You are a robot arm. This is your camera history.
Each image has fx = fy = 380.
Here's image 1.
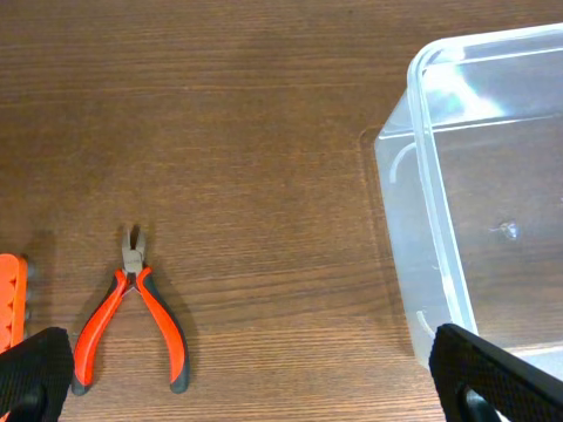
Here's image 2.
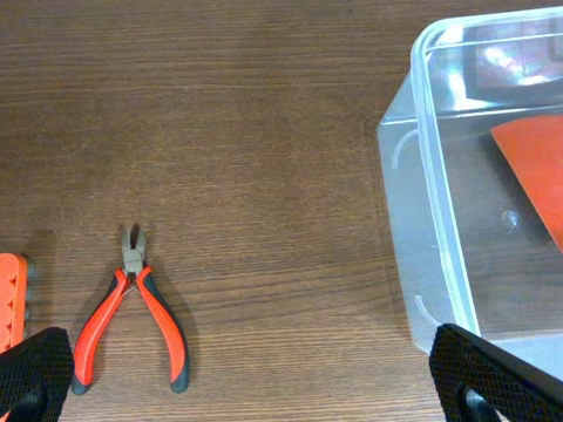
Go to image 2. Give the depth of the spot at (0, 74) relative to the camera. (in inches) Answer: About 11.0 inches.
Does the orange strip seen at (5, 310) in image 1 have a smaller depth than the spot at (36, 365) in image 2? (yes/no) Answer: No.
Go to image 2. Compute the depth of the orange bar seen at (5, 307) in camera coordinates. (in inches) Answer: About 8.9 inches.
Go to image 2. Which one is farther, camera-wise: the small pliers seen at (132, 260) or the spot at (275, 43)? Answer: The spot at (275, 43).
